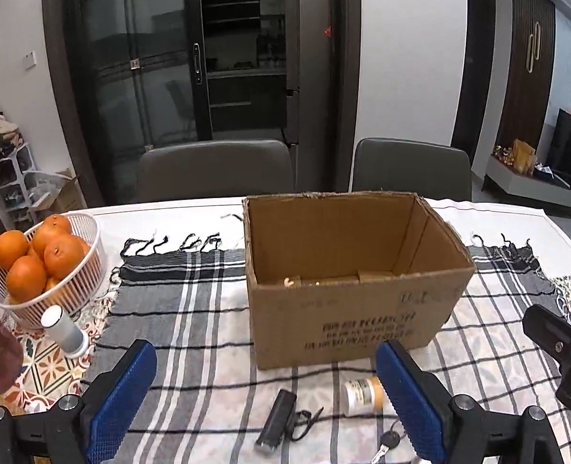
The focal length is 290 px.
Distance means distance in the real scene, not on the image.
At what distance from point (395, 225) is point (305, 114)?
1336 millimetres

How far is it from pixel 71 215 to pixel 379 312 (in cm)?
57.9

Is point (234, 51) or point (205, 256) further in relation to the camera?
point (234, 51)

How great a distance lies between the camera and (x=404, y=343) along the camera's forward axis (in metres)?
0.319

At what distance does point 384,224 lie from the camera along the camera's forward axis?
0.386 metres

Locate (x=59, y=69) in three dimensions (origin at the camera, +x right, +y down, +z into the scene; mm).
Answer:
(-1163, -920, 1019)

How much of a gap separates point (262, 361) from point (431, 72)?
1.525 metres

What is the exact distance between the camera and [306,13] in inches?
47.69

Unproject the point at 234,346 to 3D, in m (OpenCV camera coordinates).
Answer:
(-0.064, 0.144, 0.346)

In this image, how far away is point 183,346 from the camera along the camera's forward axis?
0.341m

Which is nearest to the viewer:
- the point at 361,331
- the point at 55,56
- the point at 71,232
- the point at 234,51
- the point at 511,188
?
the point at 361,331

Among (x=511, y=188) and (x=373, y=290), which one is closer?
(x=373, y=290)

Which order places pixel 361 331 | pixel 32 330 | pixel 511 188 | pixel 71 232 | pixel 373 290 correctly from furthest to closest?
pixel 511 188, pixel 71 232, pixel 32 330, pixel 361 331, pixel 373 290

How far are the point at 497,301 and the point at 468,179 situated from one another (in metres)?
0.442

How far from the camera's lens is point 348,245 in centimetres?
39.8

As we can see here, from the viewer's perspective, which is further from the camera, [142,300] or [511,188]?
[511,188]

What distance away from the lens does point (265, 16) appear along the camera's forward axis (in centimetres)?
268.9

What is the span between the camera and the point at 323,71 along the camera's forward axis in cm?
140.2

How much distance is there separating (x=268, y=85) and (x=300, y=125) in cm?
169.9

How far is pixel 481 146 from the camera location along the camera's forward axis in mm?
2403

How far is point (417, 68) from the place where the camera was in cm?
118.1

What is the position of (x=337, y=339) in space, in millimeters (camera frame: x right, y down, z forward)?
(55, 110, 286)

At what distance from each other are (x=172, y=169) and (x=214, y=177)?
0.344ft
